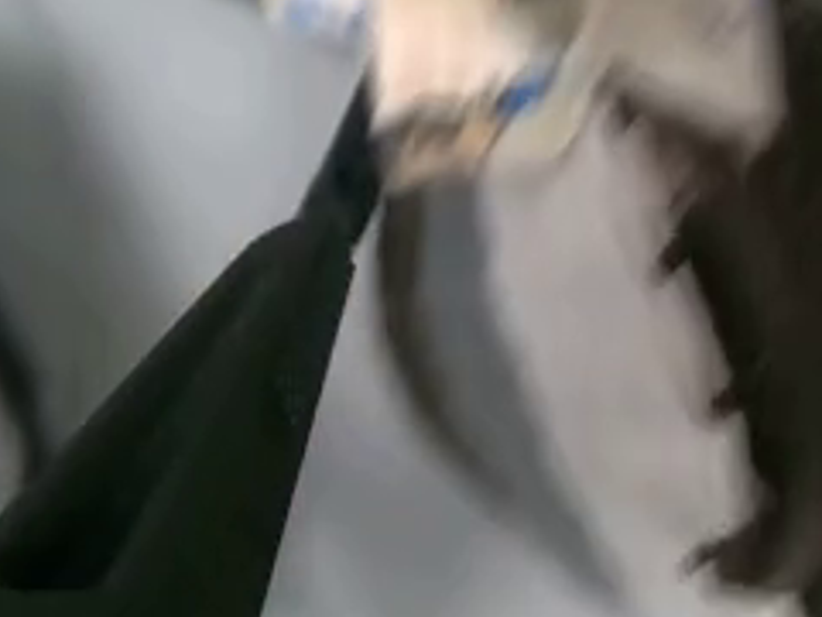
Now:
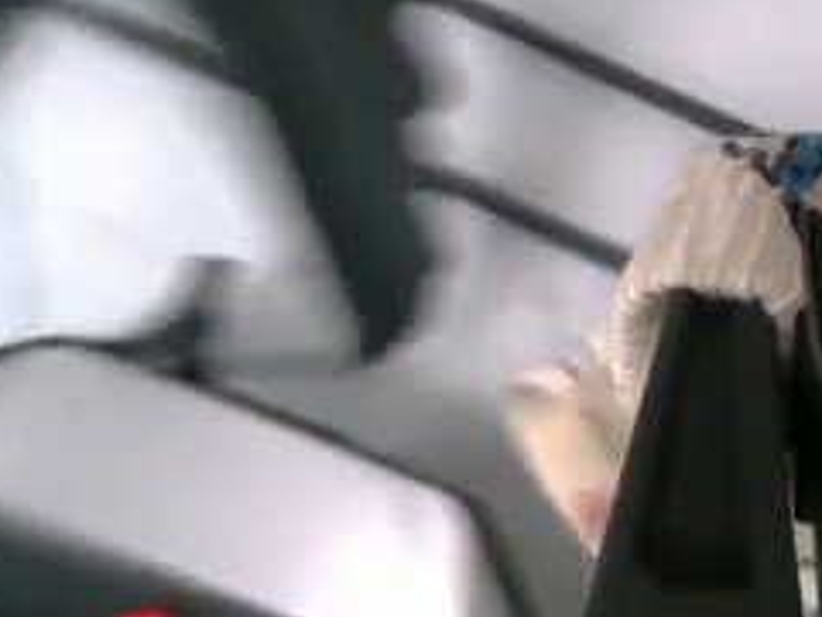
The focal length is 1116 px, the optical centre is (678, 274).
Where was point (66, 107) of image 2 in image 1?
out of view
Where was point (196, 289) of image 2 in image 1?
out of view
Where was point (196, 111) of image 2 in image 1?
out of view
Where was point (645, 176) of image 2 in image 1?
out of view
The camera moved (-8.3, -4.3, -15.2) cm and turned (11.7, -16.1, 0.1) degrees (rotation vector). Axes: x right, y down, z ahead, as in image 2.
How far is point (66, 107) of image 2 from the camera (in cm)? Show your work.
Match in image 1: out of view, so can't triangulate
Depth by eye ~ 86.8 cm
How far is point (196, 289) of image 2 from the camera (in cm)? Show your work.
Match in image 1: out of view, so can't triangulate
Depth by eye ~ 84.6 cm
